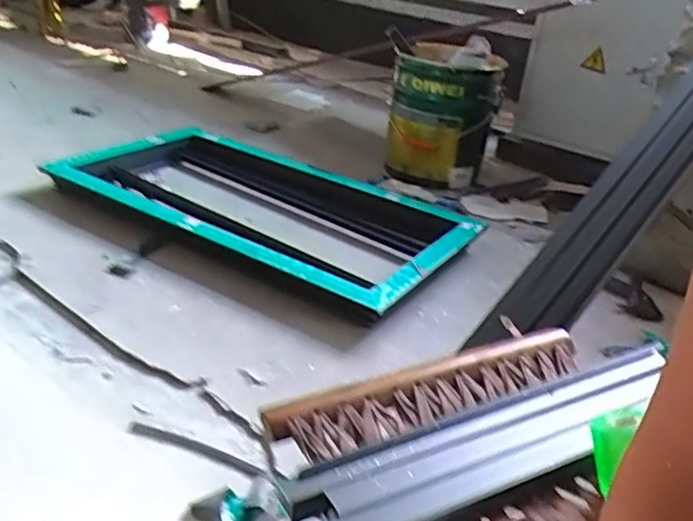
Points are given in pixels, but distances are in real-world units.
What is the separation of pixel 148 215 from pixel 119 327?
323mm

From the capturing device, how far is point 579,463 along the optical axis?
1.636ft

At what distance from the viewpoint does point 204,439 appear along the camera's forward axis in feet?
2.86

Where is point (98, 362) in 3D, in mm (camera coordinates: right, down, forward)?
(-372, 152, 973)

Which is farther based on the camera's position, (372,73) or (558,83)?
(372,73)

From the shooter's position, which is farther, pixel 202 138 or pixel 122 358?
pixel 202 138

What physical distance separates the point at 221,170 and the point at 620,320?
101.1cm

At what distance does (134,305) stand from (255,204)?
50.4 centimetres

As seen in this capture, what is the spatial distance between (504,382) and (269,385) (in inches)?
17.76

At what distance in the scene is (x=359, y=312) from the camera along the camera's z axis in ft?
3.63

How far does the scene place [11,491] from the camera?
2.495ft

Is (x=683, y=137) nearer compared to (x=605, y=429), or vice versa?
(x=605, y=429)

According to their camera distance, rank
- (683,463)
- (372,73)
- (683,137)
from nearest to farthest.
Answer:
(683,463), (683,137), (372,73)

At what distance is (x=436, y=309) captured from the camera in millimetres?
1173

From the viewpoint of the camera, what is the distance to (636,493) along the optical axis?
0.27 metres

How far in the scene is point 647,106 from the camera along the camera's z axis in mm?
1711

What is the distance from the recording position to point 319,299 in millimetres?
1126

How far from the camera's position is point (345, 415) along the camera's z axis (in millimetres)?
531

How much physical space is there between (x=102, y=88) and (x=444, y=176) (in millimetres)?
1171

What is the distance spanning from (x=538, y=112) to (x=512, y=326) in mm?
1203

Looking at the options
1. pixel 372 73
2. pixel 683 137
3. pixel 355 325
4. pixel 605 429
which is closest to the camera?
pixel 605 429

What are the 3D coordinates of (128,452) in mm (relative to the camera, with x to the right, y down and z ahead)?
(-280, 247, 836)

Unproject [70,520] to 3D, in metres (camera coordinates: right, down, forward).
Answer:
(-0.312, 0.294, 0.734)
